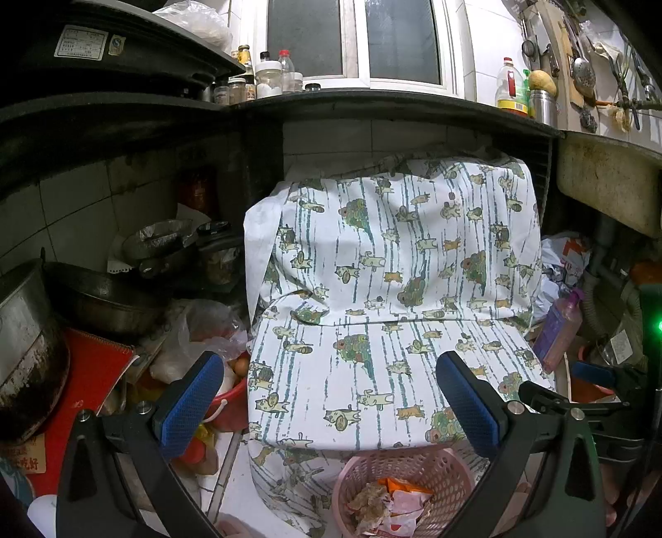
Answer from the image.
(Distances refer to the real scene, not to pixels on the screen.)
* **line length point [235, 279] to point [276, 394]:** 297 millimeters
* **point [320, 183] camera range:** 585 millimeters
* **point [302, 277] to point [169, 431] dist:** 469 millimeters
* **point [278, 113] camera distance:** 524 millimeters
* **greater camera distance (point [174, 359], point [169, 431]):** point [174, 359]
